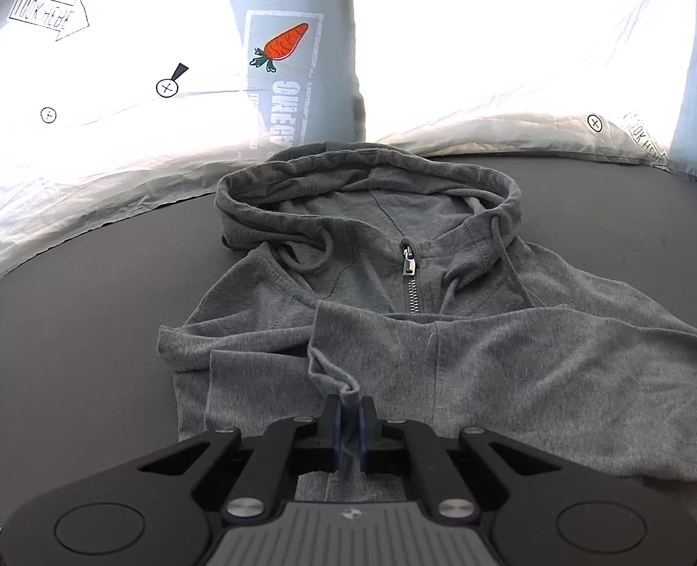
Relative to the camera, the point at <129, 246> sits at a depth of thirty-seven centimetres.
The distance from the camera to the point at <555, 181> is thirty-eight centimetres.
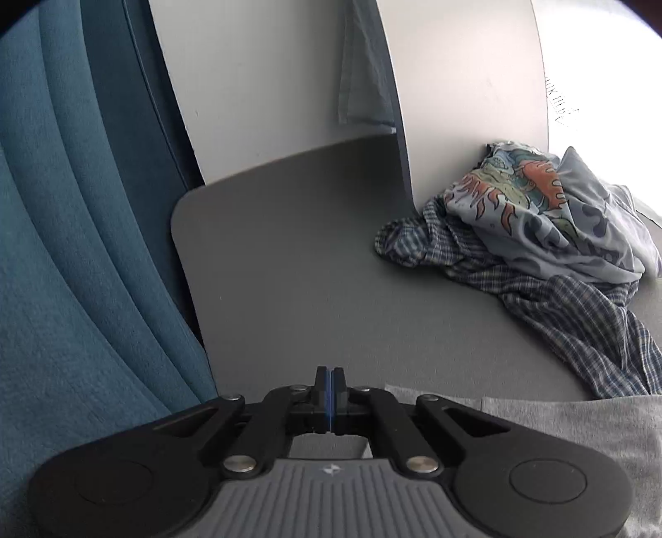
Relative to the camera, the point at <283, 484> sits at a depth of six centimetres.
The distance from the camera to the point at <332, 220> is forty centimetres.
